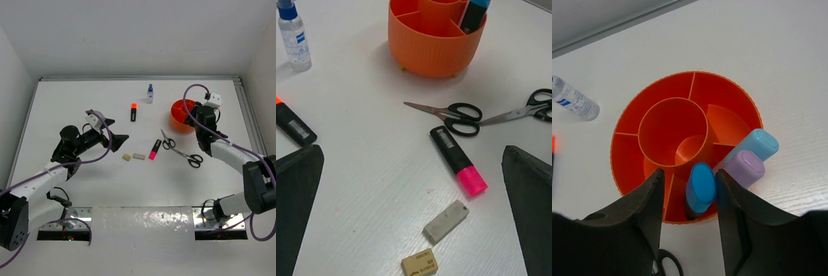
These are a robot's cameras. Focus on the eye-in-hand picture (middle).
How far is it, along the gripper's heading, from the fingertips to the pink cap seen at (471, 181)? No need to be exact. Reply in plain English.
The pink cap seen at (471, 181): 9cm.
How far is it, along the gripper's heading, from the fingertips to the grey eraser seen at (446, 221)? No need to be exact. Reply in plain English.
The grey eraser seen at (446, 221): 4cm.
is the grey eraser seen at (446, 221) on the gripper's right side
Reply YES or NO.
YES
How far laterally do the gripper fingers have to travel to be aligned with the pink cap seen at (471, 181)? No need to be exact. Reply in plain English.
Probably 6cm right.
